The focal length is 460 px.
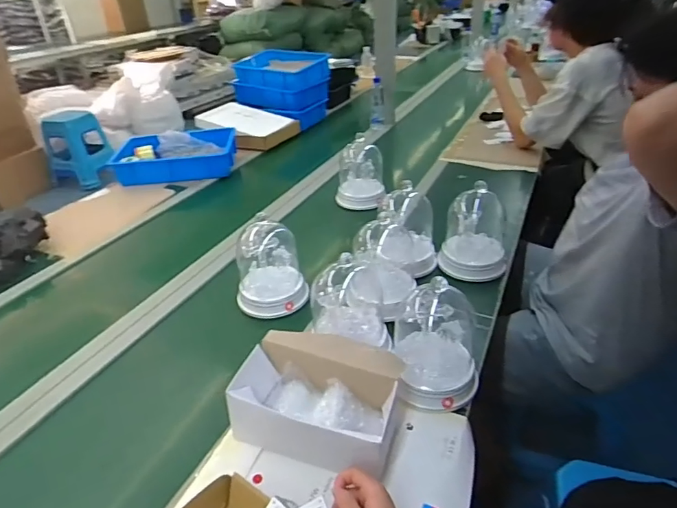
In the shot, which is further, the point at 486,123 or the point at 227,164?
the point at 486,123

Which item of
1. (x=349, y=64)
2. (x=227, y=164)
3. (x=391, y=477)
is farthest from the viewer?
(x=349, y=64)

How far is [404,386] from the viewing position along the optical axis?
736 millimetres

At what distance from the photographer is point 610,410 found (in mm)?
1098

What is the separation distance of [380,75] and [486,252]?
1196 millimetres

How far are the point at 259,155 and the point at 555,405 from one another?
53.61 inches

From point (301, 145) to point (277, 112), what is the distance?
19.6cm

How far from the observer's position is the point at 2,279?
3.683 ft

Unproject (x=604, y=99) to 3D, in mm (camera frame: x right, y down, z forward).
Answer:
(790, -458, 1362)

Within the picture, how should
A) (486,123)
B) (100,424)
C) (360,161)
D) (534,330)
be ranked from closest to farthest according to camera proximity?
(100,424)
(534,330)
(360,161)
(486,123)

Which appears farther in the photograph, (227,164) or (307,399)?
(227,164)

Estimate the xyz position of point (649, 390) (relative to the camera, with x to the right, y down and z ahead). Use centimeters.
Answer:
(72.2, 31.7, 106.5)

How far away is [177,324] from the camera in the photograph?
99.6 centimetres

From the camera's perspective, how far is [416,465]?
2.212 ft

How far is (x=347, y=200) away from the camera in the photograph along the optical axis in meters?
1.430

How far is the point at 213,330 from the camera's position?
39.68 inches

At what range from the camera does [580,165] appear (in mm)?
1626

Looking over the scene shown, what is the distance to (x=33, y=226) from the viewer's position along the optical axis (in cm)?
123.2

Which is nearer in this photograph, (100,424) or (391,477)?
(391,477)

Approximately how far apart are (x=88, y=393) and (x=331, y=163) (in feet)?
3.039

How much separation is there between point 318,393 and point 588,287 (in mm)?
720

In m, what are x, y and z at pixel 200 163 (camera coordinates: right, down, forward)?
(-0.488, -0.318, 1.616)

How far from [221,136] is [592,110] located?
4.152 feet
